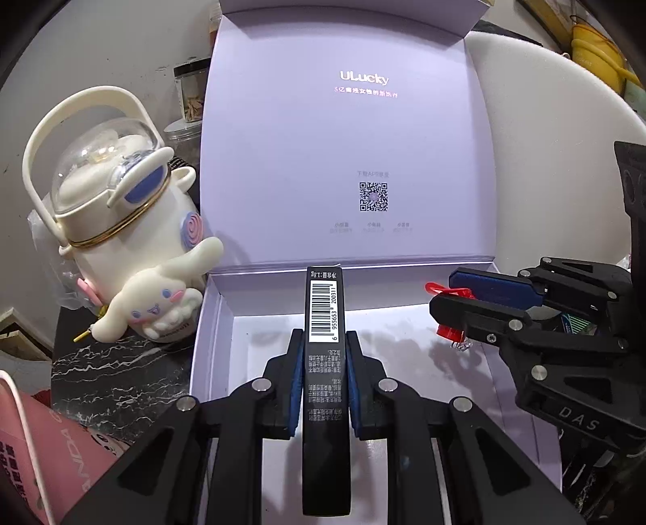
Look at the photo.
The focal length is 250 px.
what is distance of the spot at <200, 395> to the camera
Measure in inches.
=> 4.5 inches.
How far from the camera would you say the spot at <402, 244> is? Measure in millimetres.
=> 160 millimetres.
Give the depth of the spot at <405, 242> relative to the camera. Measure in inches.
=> 6.3 inches.
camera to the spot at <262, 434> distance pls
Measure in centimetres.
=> 6.5 centimetres.
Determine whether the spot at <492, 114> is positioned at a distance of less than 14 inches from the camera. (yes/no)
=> Yes.
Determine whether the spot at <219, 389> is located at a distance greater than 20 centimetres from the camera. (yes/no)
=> No.
